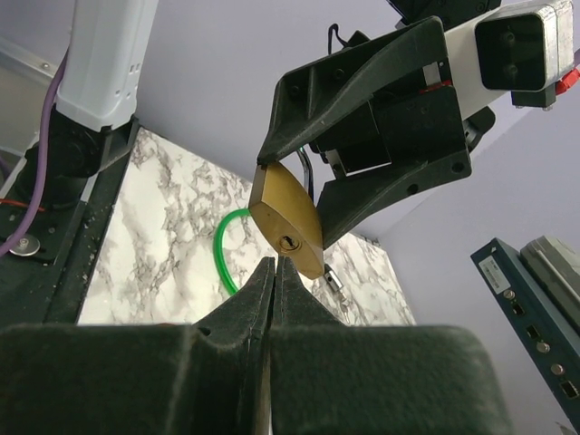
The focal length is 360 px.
distance camera to the surface at [497, 252]	46.5 cm
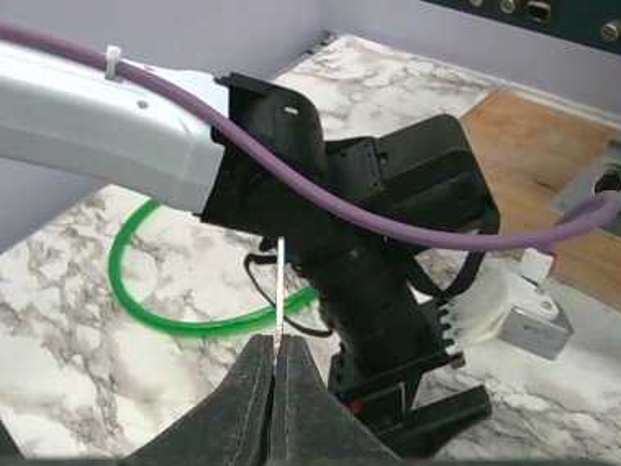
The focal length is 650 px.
distance camera to the surface at [99, 407]	59.0 cm
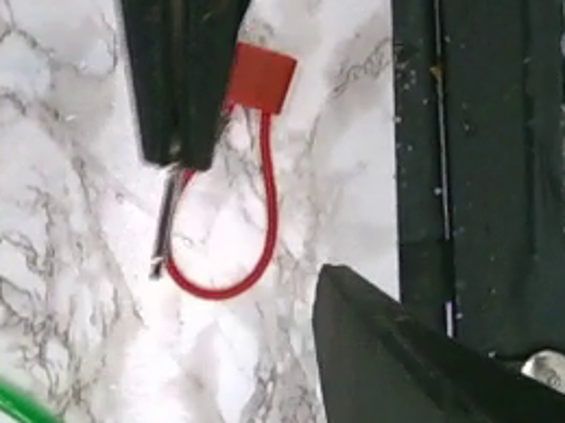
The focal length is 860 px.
distance camera to the surface at [286, 225]	47.2 cm
